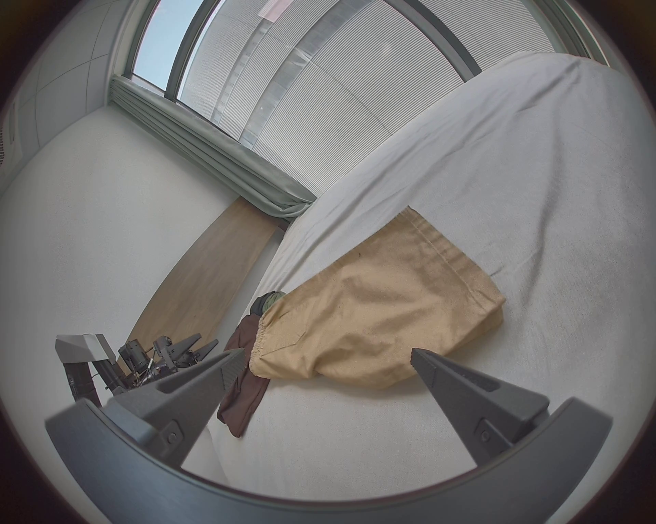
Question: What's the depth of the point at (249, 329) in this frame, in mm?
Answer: 533

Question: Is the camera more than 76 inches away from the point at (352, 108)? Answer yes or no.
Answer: no

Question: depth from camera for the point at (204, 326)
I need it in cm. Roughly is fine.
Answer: 79

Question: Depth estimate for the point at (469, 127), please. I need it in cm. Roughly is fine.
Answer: 30

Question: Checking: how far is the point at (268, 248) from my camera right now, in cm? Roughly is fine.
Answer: 129

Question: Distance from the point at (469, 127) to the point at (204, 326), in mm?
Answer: 1305

